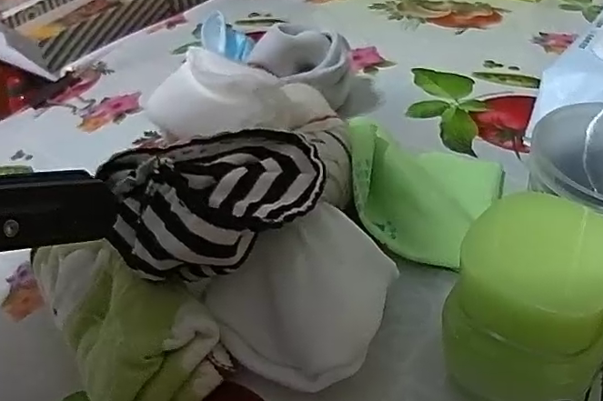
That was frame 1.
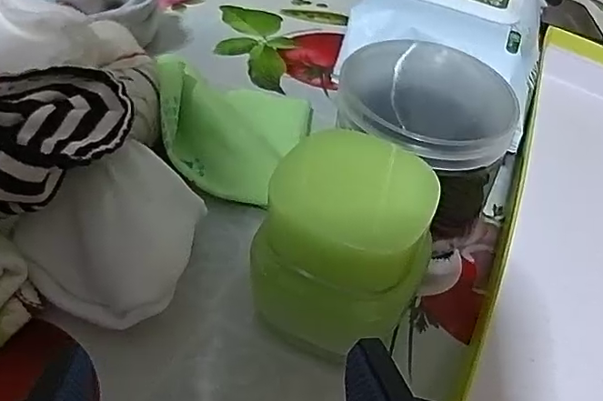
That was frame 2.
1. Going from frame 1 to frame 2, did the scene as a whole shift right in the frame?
No
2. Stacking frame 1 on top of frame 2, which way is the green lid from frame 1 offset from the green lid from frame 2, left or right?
Right
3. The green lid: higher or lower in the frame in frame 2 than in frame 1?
Higher
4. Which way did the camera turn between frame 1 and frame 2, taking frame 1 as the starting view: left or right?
Right
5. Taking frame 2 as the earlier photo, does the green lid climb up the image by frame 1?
No
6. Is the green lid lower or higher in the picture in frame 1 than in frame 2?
Lower
